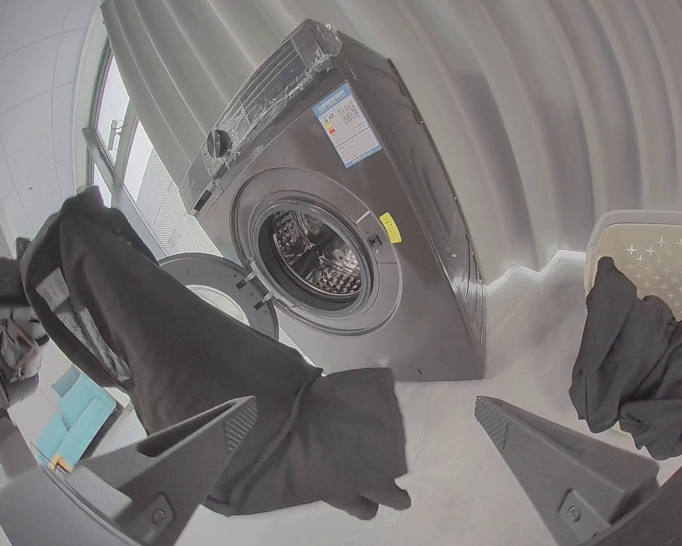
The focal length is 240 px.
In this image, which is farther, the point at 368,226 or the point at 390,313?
the point at 390,313

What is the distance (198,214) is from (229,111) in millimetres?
326

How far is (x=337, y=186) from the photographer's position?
0.386 m

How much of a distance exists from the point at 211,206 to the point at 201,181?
0.072 meters

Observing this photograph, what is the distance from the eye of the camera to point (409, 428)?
53.1 cm

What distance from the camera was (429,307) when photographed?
1.461 ft

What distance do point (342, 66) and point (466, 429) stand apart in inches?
29.28

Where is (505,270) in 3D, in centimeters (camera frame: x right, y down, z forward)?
(61.0, -1.3, 75.6)

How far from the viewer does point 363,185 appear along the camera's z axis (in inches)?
14.25

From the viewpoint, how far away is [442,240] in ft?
1.319

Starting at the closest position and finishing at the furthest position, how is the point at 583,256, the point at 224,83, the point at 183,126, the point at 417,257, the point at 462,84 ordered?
the point at 417,257
the point at 462,84
the point at 583,256
the point at 224,83
the point at 183,126

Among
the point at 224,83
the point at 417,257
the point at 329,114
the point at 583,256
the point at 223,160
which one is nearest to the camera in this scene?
the point at 329,114

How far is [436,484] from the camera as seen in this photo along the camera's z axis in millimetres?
370

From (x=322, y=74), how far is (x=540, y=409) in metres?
0.756

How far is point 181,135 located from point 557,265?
5.716 feet

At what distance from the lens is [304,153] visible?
0.372 metres

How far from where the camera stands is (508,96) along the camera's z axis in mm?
456

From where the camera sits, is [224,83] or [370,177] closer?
[370,177]

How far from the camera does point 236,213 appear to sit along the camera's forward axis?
54.6cm

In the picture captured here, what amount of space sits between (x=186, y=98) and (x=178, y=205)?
1198 millimetres

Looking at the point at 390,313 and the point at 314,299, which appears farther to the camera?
the point at 314,299

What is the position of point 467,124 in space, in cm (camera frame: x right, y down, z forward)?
(37.5, -45.9, 58.8)

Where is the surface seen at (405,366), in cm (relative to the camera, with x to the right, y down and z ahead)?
(17.5, 25.7, 60.2)
